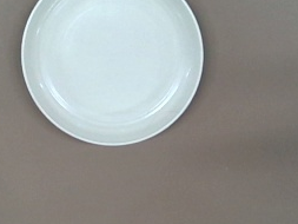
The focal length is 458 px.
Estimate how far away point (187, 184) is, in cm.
57.0
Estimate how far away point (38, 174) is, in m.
0.568
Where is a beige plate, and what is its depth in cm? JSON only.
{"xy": [112, 56], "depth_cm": 51.8}
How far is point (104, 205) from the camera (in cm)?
58.0
